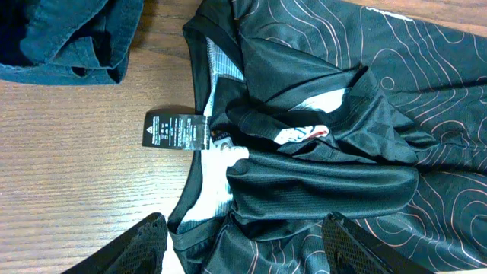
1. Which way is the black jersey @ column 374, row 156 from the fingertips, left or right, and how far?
12.9 centimeters right.
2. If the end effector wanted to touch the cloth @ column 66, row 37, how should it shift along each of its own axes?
10.0 centimeters left; 6.2 centimeters up; 7.6 centimeters forward.
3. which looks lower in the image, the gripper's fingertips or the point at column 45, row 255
The point at column 45, row 255.
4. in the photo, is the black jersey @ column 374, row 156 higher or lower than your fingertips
Higher.
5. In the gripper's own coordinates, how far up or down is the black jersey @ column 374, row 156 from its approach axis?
5.3 centimeters down.
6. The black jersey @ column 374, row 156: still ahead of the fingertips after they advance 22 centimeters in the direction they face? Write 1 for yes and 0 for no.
0
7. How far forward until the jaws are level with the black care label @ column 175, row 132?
Roughly 11.6 centimeters.
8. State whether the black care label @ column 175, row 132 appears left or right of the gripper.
Left.
